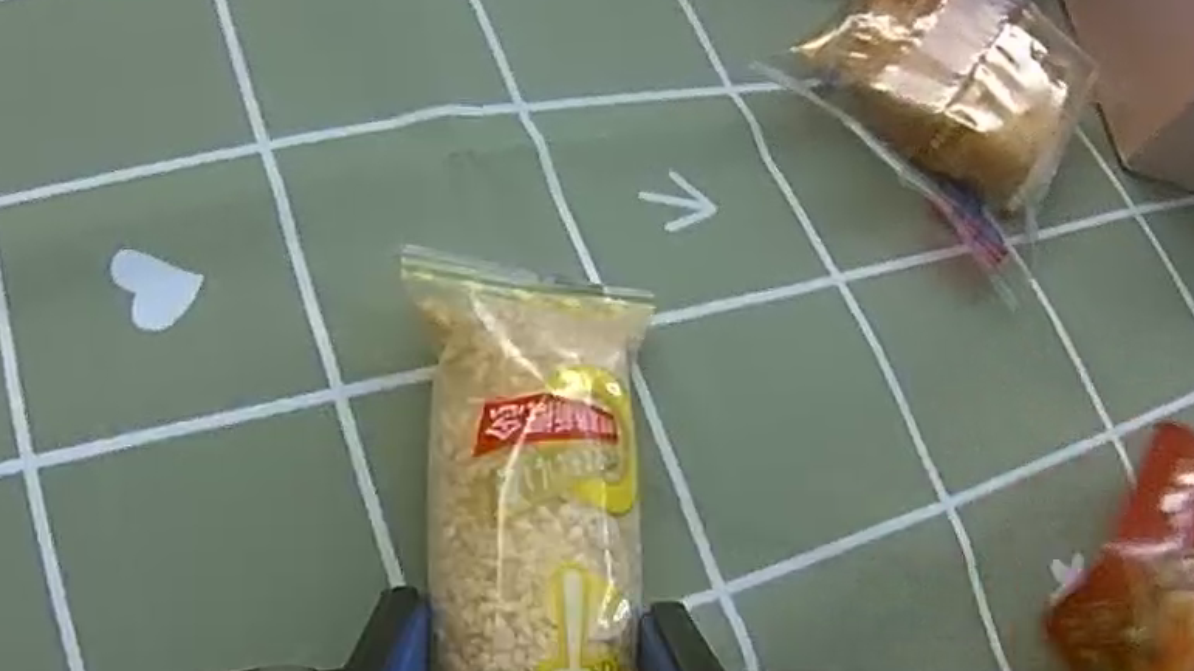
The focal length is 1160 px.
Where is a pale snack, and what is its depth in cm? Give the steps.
Position in the image: (533, 457)
Opposite edges: (432, 598), (638, 598)
Apparent size = 638 - 432 = 206 px
Real size ~ 2.6 cm
Distance from the camera = focal length * real size / apparent size = 1160 * 2.6 / 206 = 14.6 cm
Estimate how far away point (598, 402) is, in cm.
15.7
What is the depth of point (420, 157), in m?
0.206
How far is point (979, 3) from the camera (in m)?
0.240
